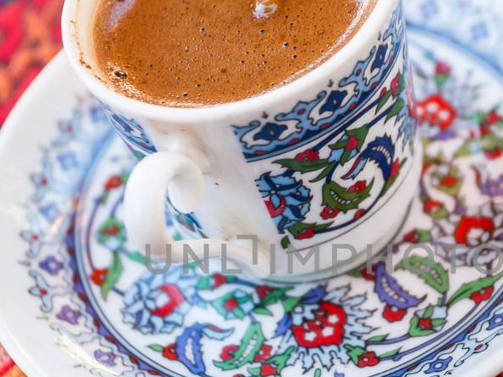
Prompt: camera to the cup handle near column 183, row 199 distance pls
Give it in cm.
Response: 22.0

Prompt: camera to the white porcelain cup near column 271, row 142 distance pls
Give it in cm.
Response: 21.0

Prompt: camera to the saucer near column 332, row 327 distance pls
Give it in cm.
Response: 22.9

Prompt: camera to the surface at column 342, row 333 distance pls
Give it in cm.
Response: 22.8

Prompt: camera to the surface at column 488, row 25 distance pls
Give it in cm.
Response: 25.5

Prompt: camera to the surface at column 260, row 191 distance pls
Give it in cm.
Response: 21.9

